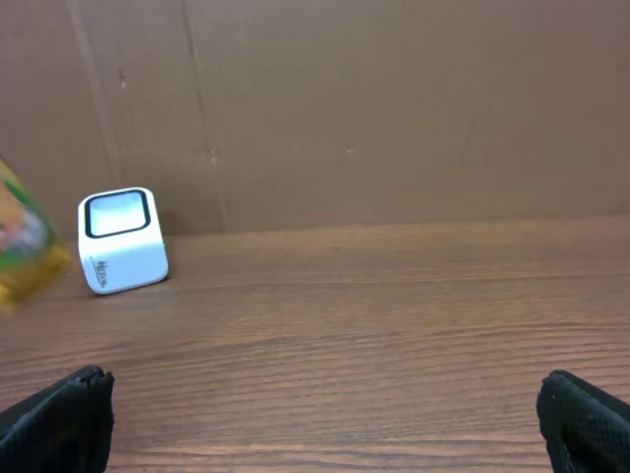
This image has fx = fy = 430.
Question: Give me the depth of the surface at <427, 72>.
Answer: 0.55 meters

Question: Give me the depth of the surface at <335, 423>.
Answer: 0.31 meters

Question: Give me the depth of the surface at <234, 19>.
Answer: 0.53 meters

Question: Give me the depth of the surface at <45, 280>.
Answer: 0.27 meters

